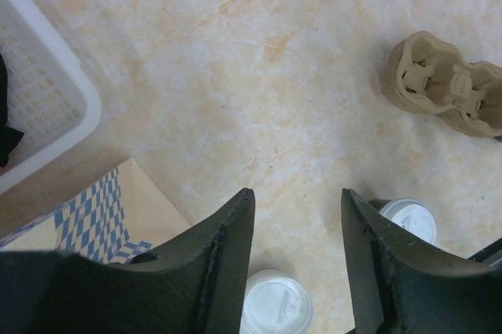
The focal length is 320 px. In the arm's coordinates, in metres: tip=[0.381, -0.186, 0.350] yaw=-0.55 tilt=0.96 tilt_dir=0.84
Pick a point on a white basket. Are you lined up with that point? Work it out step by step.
White basket: pixel (54, 107)
Where the gripper would land if lowered vertically: (240, 182)
Offset right in the picture ≈ -0.232 m
Offset up in the picture ≈ 0.093 m
Picture right, in the arm's axes = (cos(yaw), sin(yaw)) = (cos(-0.55), sin(-0.55)) = (0.853, -0.523)
Picture up, in the arm's axes = (-sin(yaw), cos(yaw)) = (0.523, 0.853)
Move = offset right · picture right + offset up · picture up = -0.232 · (0.853, -0.523) + 0.093 · (0.523, 0.853) = (-0.149, 0.201) m
Target = tip + move = (0.381, -0.186) + (-0.149, 0.201) = (0.232, 0.015) m
Distance to move = √((-0.149)² + 0.201²) = 0.250 m
Lined up (within 0.02 m)? 0.250 ≥ 0.02, so no
